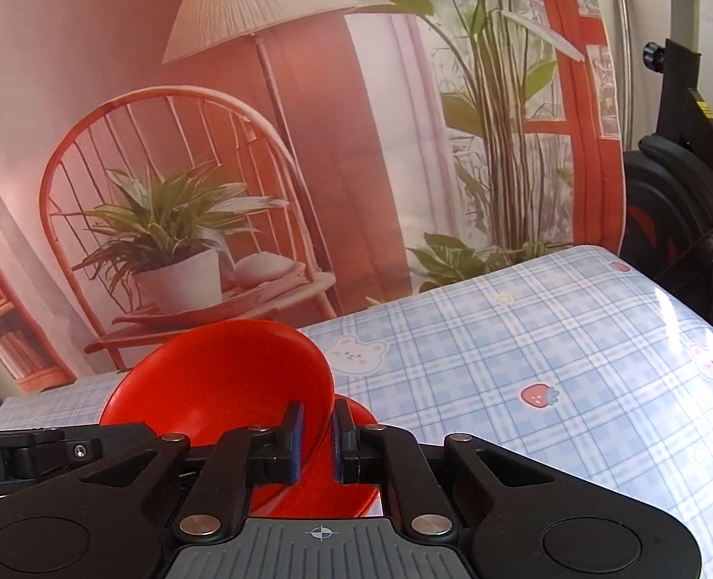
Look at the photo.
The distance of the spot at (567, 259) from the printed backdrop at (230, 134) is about 17.5 in.
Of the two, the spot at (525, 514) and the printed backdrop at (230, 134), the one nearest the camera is the spot at (525, 514).
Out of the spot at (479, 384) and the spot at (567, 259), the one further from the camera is the spot at (567, 259).
